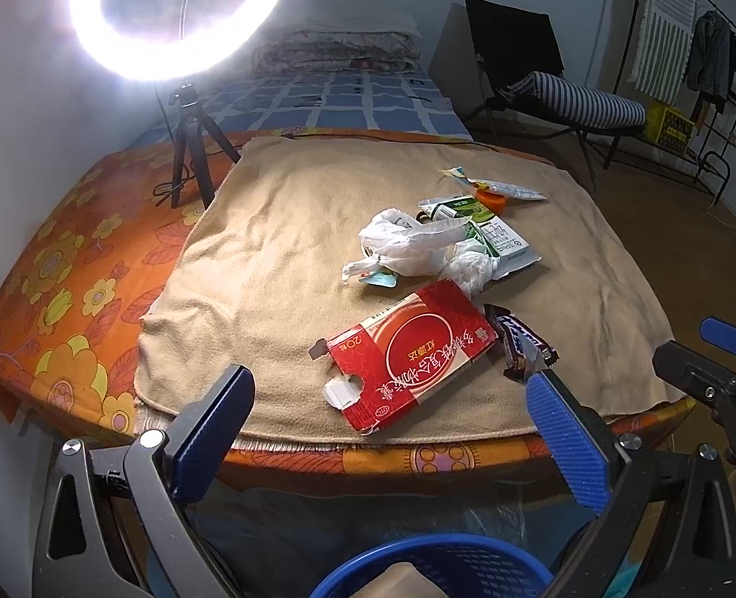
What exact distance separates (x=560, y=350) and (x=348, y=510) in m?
0.403

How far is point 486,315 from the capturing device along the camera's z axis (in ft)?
1.001

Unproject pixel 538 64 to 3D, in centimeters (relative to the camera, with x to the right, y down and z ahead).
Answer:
(84.1, -116.5, 117.0)

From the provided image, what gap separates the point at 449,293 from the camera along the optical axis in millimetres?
309

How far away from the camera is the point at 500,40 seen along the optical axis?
1147mm

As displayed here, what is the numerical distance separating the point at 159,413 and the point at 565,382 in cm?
39.3

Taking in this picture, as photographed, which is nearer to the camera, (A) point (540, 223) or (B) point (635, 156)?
(A) point (540, 223)

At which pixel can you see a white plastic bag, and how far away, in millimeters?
(413, 246), 259 millimeters

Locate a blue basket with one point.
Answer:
(429, 580)

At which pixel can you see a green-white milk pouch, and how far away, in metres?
(498, 240), 0.366 metres

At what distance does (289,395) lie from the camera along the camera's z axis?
0.269 meters

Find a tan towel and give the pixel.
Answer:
(290,238)

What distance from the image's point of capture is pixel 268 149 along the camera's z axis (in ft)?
1.743

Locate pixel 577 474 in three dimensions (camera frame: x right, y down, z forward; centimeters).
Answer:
(5.8, 5.2, 7.0)

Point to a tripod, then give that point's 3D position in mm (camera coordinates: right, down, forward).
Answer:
(197, 153), at (-222, -181, 352)

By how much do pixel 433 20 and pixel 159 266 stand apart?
1.836 meters

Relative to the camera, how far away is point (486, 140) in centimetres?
138.5

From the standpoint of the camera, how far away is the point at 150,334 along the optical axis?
287 millimetres

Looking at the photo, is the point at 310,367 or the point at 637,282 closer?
the point at 310,367

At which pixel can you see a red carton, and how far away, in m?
(413, 353), 0.277 m

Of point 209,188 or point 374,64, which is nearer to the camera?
point 209,188

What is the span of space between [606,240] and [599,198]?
41.05 inches

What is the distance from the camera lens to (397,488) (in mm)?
261
